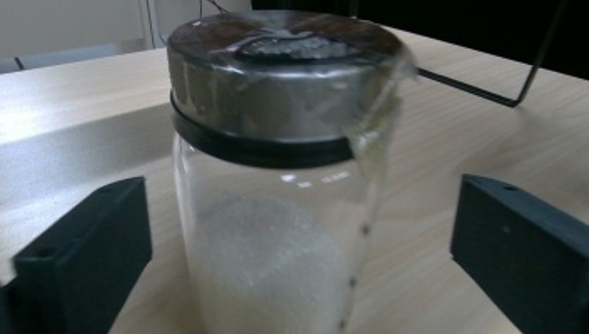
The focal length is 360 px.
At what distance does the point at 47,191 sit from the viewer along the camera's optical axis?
0.26m

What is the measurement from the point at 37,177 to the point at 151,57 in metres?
0.30

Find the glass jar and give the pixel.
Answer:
(281, 207)

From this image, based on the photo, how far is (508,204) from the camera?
0.281ft

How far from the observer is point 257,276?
0.405 feet

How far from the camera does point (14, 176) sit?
0.27 meters

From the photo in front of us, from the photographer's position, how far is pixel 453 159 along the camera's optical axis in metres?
0.32

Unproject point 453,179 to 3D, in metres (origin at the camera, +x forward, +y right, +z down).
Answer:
(0.298, 0.126, 0.010)

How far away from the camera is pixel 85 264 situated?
0.07m

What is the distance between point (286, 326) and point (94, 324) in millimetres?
82

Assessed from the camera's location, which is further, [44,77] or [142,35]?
[142,35]

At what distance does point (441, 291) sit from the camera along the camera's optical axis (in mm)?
205

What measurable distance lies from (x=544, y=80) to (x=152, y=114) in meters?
0.51

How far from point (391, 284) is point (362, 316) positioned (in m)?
0.03

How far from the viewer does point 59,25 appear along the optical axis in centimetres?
113.8

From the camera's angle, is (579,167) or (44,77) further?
(44,77)

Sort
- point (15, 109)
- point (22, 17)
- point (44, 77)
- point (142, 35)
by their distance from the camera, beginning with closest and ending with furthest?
1. point (15, 109)
2. point (44, 77)
3. point (22, 17)
4. point (142, 35)

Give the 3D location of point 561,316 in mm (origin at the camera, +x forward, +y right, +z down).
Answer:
(70, 50, 28)
